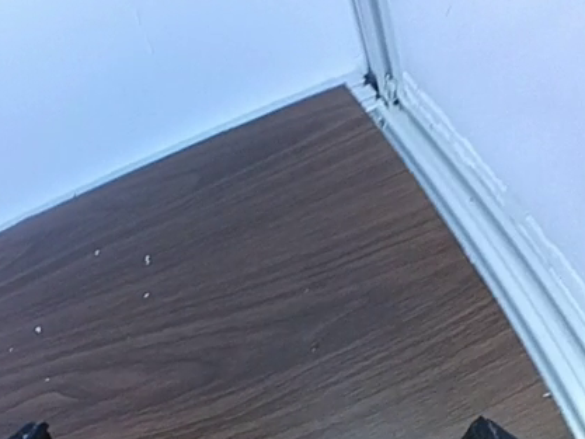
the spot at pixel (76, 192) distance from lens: 47.7 cm
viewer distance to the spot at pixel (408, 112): 42.9 cm
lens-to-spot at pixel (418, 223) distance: 32.8 cm
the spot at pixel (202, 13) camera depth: 41.2 cm
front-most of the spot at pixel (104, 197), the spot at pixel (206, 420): The spot at pixel (206, 420)
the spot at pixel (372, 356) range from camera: 26.8 cm
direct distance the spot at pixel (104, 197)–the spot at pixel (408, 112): 30.9 cm
